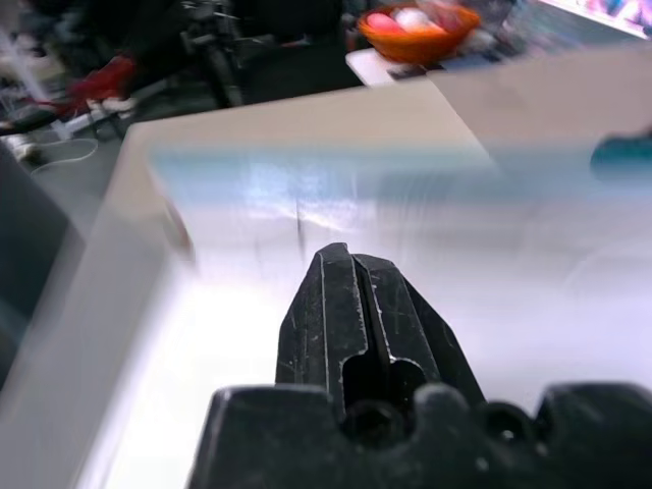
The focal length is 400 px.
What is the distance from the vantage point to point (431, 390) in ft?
0.204

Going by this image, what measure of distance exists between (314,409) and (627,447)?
0.137ft

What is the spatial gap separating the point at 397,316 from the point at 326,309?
0.48 inches

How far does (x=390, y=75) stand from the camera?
0.843 m

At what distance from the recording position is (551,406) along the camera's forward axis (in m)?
0.059

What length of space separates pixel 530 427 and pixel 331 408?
2.9cm

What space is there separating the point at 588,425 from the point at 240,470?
48mm

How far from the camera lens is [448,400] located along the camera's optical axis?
0.199ft

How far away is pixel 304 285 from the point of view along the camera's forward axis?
7.9cm

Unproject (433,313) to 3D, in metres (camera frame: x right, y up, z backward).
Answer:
(0.020, -0.012, -0.070)

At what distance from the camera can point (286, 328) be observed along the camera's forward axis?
71mm

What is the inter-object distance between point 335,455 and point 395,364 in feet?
0.054

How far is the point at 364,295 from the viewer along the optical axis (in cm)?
7.4

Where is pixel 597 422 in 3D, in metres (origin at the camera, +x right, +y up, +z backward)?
(0.039, -0.025, -0.056)

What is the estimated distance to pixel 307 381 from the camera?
0.205 ft

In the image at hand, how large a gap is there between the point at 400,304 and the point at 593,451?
0.109 feet

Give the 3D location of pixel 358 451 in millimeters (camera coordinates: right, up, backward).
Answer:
(5, -27, -53)

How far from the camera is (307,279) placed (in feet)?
0.263
